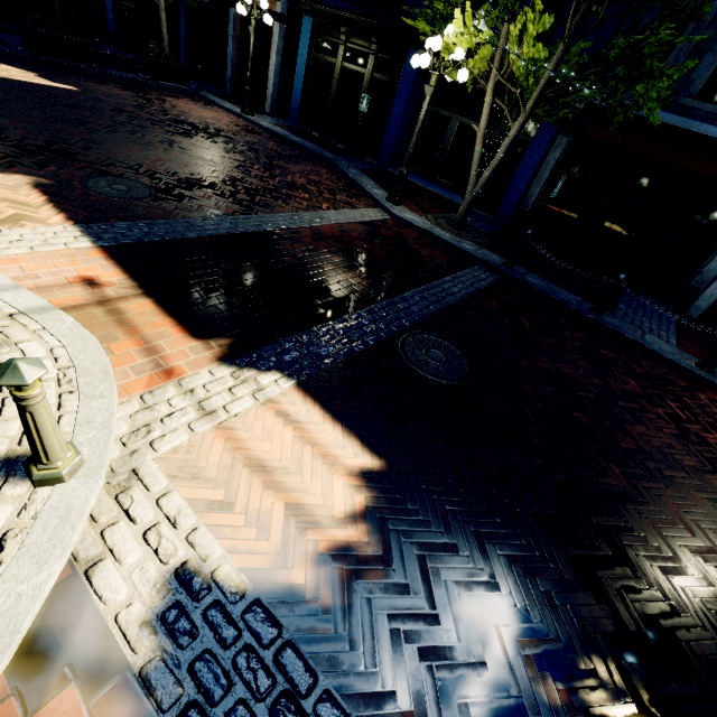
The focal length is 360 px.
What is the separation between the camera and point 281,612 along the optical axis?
205 centimetres

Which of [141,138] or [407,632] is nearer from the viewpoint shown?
[407,632]

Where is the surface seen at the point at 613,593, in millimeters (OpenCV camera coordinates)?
(1947, 1793, 2738)

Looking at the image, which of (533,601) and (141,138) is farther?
(141,138)

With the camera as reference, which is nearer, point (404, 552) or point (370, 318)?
point (404, 552)

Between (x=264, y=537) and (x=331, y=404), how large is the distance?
4.43 ft

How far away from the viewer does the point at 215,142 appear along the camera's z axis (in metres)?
9.88

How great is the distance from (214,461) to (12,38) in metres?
18.9

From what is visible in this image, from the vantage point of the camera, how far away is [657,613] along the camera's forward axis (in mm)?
2715

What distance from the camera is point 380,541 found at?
2537 mm

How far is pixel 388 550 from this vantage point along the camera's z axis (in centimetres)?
250

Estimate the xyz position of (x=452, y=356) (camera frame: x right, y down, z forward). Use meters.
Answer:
(1.23, -0.02, 4.70)

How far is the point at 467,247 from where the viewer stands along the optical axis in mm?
8438

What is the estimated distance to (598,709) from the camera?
213cm

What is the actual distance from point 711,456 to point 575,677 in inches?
161

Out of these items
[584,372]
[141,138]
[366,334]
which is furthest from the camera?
[141,138]

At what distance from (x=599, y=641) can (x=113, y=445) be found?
11.8ft

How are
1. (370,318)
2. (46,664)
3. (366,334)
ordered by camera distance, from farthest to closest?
(370,318), (366,334), (46,664)

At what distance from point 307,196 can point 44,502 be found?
786 centimetres

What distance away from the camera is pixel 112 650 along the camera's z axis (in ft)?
5.70

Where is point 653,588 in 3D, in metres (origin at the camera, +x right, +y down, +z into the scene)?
(2.37, 1.85, 2.87)

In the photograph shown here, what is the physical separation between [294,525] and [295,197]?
7.46 metres

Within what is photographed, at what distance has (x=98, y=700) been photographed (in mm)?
1604
